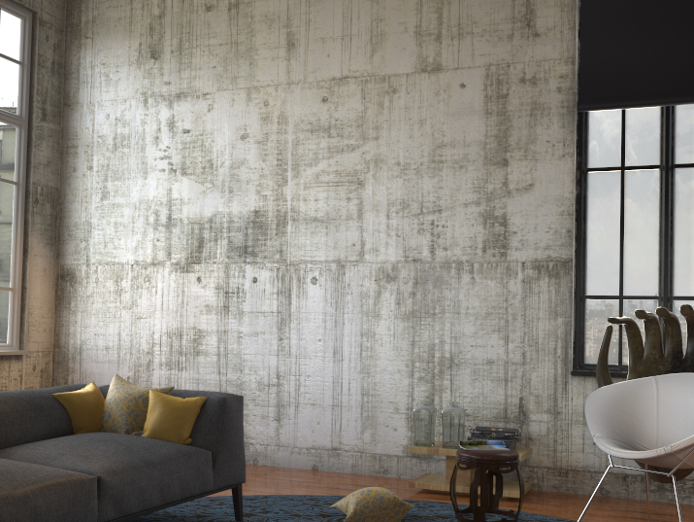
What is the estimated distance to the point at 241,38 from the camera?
826 cm

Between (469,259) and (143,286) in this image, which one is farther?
(143,286)

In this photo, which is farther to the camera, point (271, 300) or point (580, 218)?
point (271, 300)

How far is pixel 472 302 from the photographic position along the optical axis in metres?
7.22

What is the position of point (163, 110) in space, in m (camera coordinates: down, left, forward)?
(-1.48, 1.80, 8.52)

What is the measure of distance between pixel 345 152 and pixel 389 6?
1.34m

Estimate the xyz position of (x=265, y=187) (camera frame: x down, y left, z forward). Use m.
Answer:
(-0.68, 0.76, 8.03)

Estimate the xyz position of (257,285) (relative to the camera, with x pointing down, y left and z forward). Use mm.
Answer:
(227, 829, 7977)

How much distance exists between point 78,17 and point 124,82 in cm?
95

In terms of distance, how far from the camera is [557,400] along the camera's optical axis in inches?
271

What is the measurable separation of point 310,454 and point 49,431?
3073 millimetres

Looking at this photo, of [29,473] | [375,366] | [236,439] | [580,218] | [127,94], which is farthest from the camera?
[127,94]

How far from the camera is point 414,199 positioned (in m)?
7.49

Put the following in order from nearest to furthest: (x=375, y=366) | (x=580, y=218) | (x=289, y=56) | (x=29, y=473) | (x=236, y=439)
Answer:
(x=29, y=473) → (x=236, y=439) → (x=580, y=218) → (x=375, y=366) → (x=289, y=56)

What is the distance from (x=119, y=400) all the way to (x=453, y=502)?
91.7 inches

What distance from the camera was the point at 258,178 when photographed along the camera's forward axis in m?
8.06

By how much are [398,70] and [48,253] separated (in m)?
3.99

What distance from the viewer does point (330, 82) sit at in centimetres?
787

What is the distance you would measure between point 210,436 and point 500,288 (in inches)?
118

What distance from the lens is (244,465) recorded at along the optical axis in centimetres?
543

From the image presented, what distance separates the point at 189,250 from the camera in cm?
828

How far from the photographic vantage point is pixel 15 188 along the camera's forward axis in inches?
332

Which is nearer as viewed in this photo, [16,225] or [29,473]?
[29,473]
